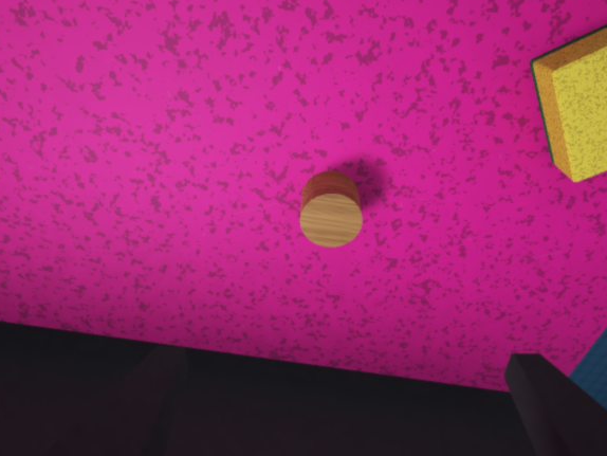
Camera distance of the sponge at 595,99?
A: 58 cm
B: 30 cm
B
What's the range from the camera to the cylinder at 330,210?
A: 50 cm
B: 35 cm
B
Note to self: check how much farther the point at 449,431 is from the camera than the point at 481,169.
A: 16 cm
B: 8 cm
A
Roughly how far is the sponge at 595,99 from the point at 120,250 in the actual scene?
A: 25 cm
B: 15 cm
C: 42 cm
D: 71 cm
C
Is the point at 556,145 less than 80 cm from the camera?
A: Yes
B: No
A
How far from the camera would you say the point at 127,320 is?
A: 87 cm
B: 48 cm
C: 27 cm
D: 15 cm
B
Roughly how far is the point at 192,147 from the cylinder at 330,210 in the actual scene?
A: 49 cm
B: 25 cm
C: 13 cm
C
